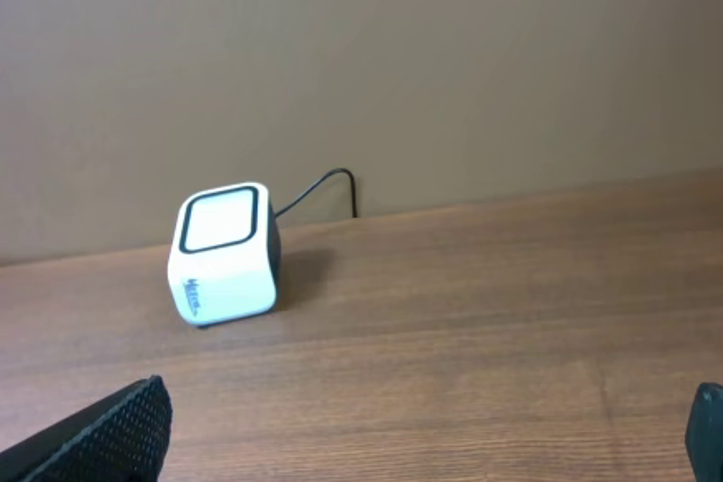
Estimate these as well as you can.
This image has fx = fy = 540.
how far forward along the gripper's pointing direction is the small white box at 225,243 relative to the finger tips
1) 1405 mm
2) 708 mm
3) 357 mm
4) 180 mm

3

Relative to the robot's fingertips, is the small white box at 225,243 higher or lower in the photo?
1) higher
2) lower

1

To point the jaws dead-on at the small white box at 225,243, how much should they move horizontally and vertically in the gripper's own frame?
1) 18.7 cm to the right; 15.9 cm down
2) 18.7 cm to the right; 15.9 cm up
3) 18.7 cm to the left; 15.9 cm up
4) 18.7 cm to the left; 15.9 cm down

4

